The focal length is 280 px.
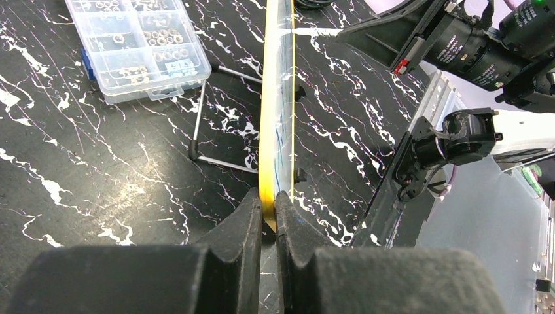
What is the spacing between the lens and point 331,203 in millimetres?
457

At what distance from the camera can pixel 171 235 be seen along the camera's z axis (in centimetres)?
33.4

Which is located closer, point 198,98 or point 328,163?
point 198,98

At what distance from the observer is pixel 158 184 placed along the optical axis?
0.343 m

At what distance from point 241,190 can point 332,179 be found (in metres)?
0.163

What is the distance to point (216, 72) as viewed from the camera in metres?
0.426

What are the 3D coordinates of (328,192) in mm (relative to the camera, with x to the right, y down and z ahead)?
(90, 53, 460)

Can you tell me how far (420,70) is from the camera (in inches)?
27.71

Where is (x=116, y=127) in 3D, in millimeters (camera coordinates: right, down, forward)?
(-188, -40, 339)

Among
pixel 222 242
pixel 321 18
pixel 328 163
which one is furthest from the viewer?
pixel 321 18

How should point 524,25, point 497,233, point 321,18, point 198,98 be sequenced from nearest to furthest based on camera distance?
point 524,25
point 198,98
point 321,18
point 497,233

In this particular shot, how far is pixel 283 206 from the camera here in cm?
12.2

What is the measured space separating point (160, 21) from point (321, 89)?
0.287m

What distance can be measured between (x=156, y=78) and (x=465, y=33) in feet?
1.176

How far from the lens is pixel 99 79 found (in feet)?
0.992

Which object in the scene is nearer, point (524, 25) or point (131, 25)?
point (524, 25)

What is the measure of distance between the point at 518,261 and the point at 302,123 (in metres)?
0.649

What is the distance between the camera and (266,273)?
0.372m

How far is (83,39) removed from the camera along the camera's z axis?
30.5 centimetres

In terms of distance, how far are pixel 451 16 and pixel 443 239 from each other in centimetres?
44.0

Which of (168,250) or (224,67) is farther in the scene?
(224,67)

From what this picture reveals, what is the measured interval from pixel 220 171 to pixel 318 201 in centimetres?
16.2

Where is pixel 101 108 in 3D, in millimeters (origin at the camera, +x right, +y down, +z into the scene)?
(-205, -62, 338)
